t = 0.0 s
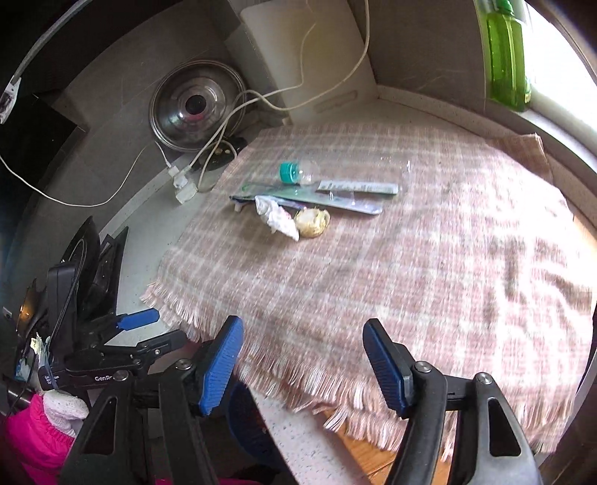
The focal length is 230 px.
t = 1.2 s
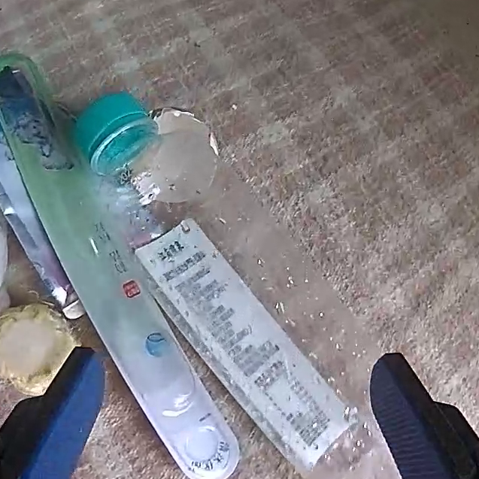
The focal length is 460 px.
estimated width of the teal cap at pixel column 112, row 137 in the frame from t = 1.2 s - 0.032 m
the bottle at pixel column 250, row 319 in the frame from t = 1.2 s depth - 0.201 m
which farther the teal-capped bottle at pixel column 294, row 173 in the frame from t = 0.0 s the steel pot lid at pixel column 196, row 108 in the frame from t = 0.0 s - the steel pot lid
